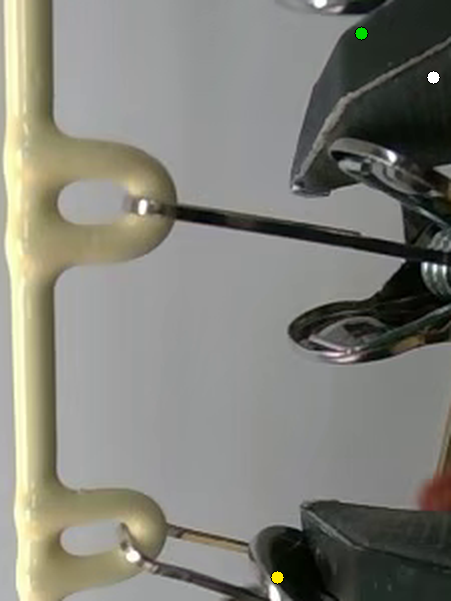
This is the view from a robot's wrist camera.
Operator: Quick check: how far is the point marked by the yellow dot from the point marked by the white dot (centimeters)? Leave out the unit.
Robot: 5.8
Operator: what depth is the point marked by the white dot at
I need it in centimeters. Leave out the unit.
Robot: 7.6
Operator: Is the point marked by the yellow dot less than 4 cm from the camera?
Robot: Nope.
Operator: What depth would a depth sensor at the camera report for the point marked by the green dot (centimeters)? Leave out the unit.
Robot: 8.1
